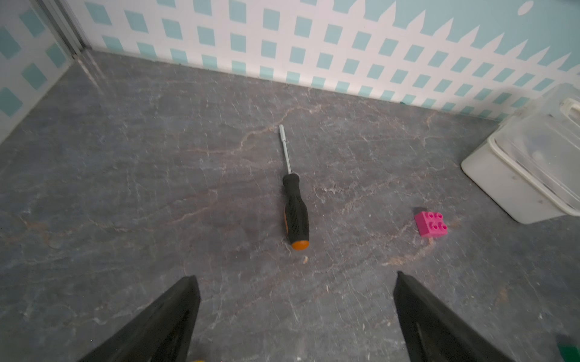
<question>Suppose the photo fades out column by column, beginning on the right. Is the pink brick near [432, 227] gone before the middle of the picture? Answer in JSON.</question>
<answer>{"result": "yes"}</answer>
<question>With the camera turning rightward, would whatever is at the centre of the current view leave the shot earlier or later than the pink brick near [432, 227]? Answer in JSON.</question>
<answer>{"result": "earlier"}</answer>
